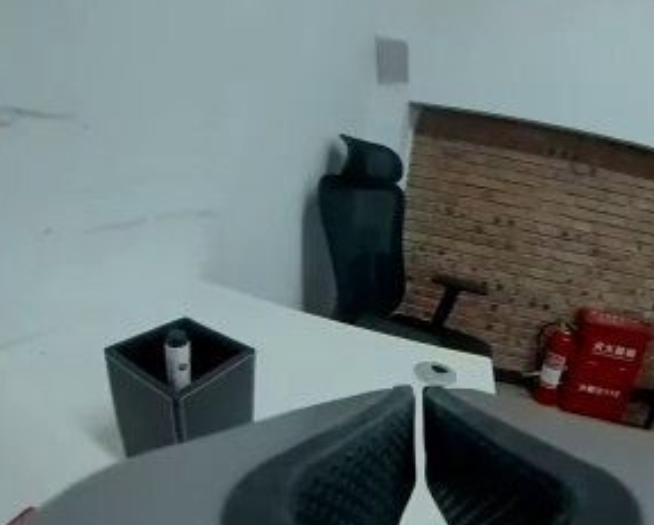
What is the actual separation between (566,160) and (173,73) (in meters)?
1.681

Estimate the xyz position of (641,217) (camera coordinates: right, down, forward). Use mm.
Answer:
(1582, -201, 1267)

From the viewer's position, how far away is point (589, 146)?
130.8 cm

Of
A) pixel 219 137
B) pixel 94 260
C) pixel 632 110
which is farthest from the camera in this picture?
pixel 632 110

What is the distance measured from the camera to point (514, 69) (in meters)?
1.253

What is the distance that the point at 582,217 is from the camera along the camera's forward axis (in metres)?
1.395

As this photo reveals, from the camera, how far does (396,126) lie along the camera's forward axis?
1.503 m

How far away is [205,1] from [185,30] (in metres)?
0.076

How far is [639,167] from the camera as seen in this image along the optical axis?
122.3 centimetres

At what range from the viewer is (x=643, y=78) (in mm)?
1012

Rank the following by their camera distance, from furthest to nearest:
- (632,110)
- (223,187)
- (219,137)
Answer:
(632,110)
(223,187)
(219,137)

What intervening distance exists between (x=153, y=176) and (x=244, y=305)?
0.900 ft

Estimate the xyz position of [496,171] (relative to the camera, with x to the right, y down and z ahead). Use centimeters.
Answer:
(83.3, -45.2, 152.0)

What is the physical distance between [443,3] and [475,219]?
1.101 metres

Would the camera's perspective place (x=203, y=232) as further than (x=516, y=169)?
No

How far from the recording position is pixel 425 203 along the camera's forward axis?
169.2 centimetres

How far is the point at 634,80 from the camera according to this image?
103.5 centimetres

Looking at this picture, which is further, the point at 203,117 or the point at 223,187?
the point at 223,187

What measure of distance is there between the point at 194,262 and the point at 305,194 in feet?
1.603

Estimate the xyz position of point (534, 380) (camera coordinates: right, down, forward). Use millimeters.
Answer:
(1101, 685, 1617)

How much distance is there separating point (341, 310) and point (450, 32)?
134.5 centimetres

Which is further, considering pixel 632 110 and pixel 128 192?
pixel 632 110

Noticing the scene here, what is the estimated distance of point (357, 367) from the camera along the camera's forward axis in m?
0.496
